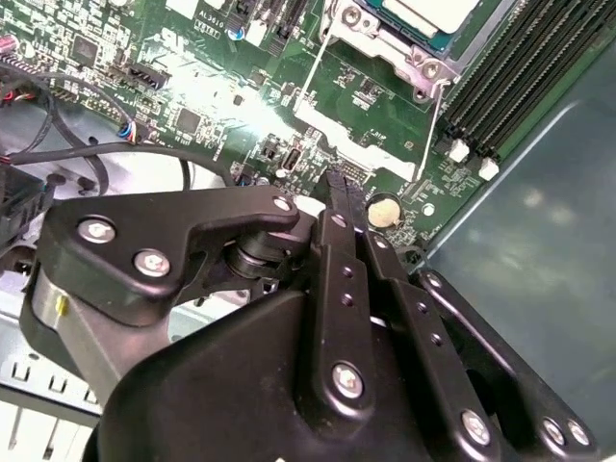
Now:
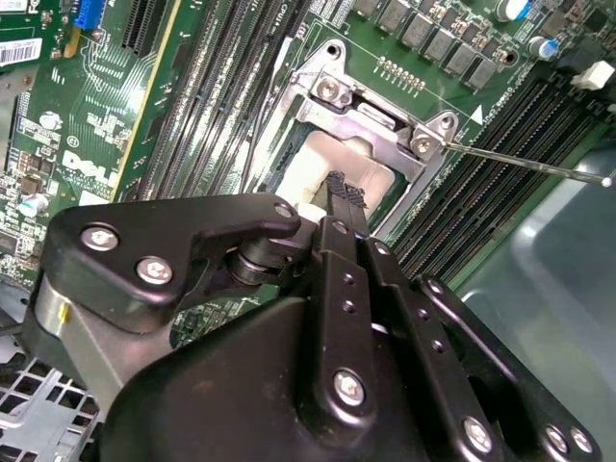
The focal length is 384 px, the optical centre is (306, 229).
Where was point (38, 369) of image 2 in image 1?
hidden
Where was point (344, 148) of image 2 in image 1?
out of view
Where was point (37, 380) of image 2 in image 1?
hidden
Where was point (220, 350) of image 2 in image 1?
on the gripper
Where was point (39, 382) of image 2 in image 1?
hidden
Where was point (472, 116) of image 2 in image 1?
out of view
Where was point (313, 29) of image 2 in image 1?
out of view
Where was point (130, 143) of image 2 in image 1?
out of view
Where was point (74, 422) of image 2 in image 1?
hidden
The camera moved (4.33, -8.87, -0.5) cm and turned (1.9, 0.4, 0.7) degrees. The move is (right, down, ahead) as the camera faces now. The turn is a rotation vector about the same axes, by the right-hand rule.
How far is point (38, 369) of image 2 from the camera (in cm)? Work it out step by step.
Same point in image 1: hidden, so can't triangulate
Estimated depth ≈ 24.5 cm
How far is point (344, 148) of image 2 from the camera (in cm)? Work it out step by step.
Same point in image 1: out of view, so can't triangulate
Estimated depth ≈ 16.0 cm
